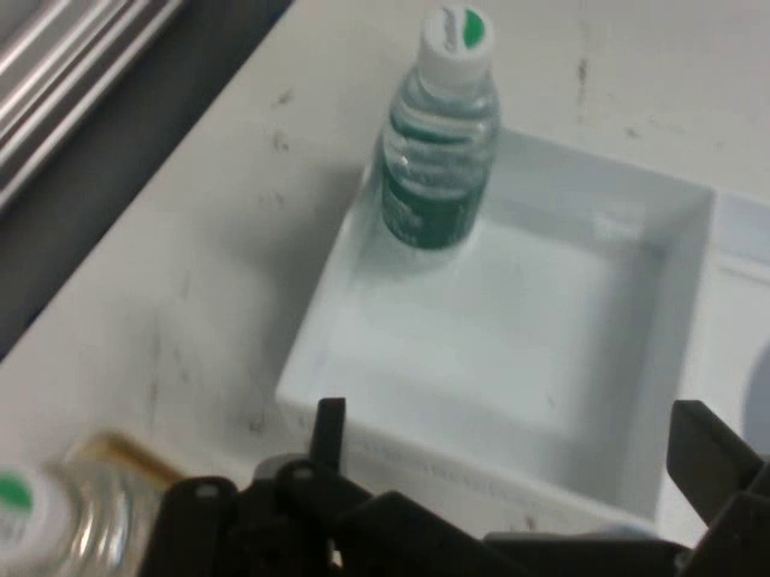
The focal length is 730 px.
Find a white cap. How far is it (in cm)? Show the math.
Pixel: (458, 36)
Edges: (421, 42), (491, 51)
Size in pixels = sqrt((491 - 421)**2 + (51 - 42)**2) = 71 px
Physical size ~ 3.0 cm
Depth = focal length * physical size / size in pixels = 730 * 3.0 / 71 = 30.8 cm
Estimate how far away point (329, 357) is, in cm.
44.8
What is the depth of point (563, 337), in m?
0.457
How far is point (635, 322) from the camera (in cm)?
46.2
